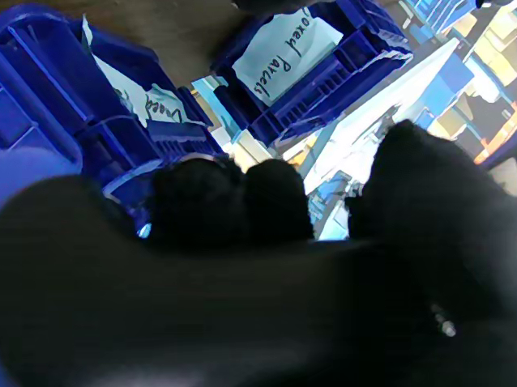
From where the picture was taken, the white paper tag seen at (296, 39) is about 53.4 centimeters away.
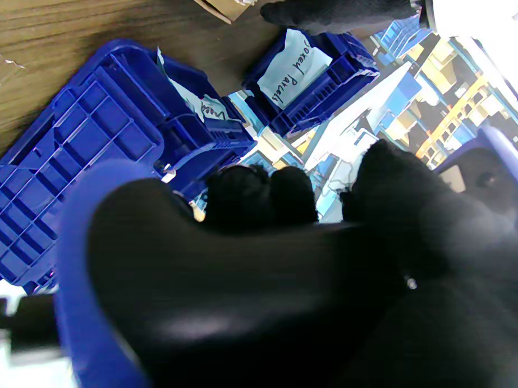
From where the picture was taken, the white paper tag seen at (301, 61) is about 54.0 centimeters away.
